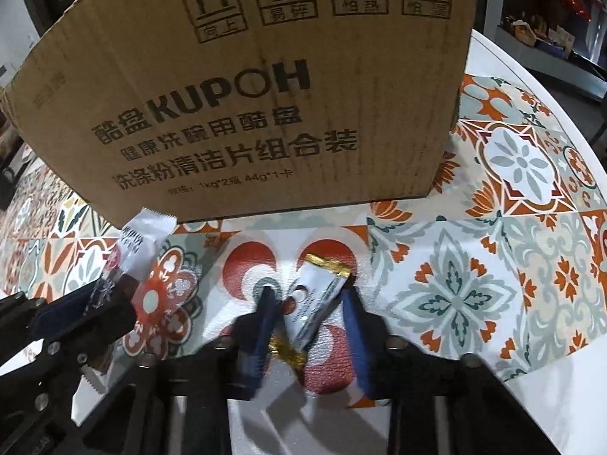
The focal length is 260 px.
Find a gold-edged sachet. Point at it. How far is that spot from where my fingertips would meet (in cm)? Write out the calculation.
Where the fingertips would meet: at (311, 295), depth: about 12.9 cm
Gold-edged sachet: at (311, 305), depth: about 12.6 cm
Ahead = object depth - fingertip depth = 12.6 - 12.9 = -0.3 cm
Right of the fingertips: about 0.0 cm
Down from the fingertips: about 0.4 cm
Straight-line distance = sqrt(ahead^2 + right^2 + down^2) = sqrt((-0.3)^2 + 0.0^2 + 0.4^2) = 0.5 cm
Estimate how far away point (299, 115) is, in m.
0.095
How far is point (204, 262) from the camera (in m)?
0.152
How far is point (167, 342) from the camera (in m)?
0.128
